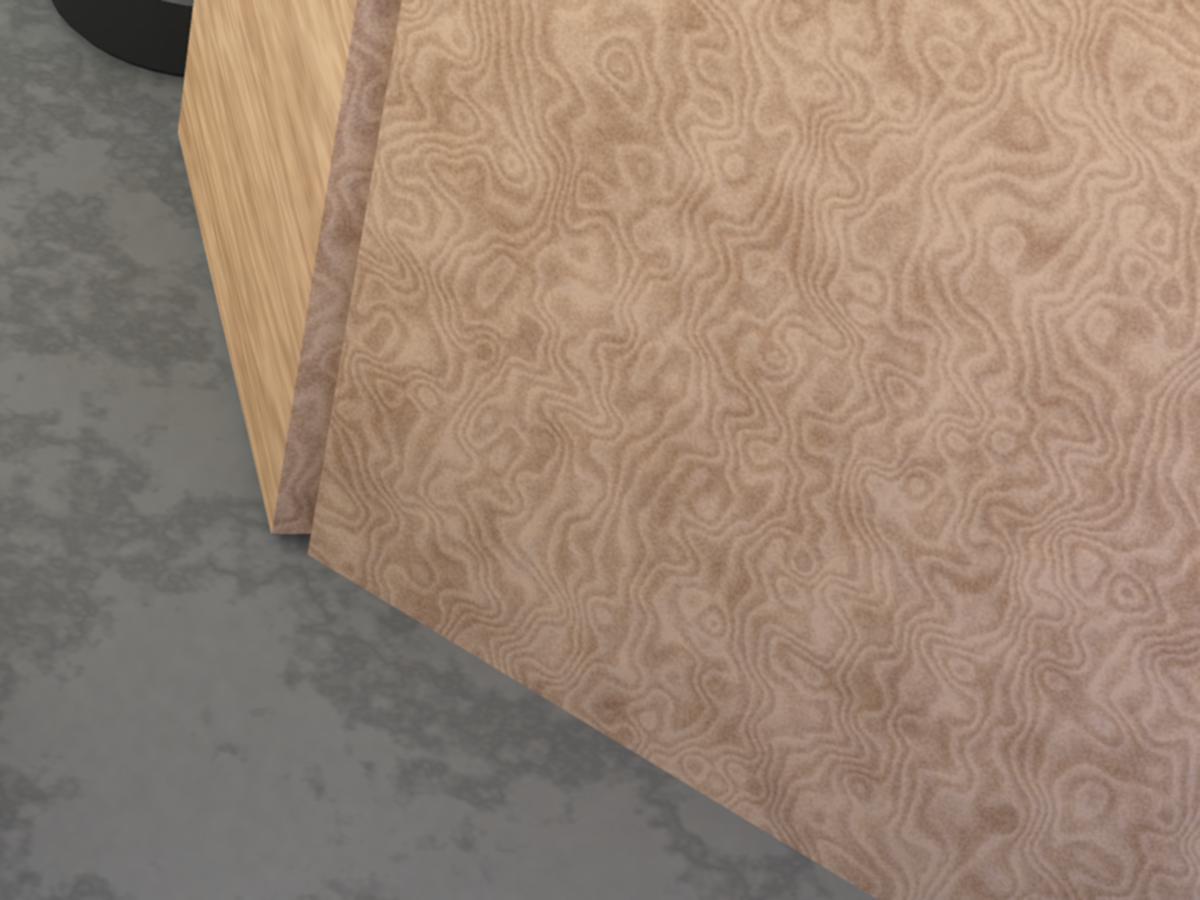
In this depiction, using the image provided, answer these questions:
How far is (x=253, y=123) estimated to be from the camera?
3.121ft

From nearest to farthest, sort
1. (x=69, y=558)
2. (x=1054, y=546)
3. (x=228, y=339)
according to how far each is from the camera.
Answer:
(x=1054, y=546)
(x=69, y=558)
(x=228, y=339)

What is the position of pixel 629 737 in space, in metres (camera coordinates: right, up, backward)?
(0.008, -0.078, -0.893)

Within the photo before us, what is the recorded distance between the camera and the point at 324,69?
85.8 centimetres

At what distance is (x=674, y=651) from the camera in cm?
86.9

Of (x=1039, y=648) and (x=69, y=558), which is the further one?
(x=69, y=558)

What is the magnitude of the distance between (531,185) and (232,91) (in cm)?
19.0

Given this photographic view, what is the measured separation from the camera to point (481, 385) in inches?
33.99

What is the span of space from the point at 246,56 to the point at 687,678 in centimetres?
23.4

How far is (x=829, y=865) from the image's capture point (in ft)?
2.87

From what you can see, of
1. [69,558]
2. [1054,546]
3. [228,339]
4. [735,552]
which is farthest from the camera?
[228,339]

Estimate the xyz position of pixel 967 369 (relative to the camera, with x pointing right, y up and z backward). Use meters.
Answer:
(0.086, 0.019, -0.772)

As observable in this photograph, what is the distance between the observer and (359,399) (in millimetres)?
892

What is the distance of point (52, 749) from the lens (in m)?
0.86

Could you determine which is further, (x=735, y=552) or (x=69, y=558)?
(x=69, y=558)

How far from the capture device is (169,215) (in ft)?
3.43

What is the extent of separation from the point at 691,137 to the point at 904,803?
0.19 m

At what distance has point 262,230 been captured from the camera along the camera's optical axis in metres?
0.94

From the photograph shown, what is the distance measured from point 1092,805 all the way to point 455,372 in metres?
0.20

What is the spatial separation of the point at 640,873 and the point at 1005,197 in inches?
8.68

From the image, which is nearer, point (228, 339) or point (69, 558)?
point (69, 558)

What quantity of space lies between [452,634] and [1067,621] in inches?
7.79

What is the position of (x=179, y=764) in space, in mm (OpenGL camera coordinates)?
(-110, -82, -860)
